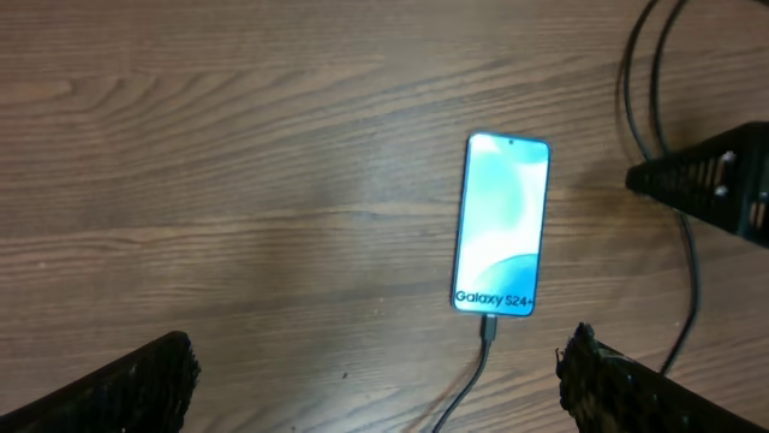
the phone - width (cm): 7.6
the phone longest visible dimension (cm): 15.6
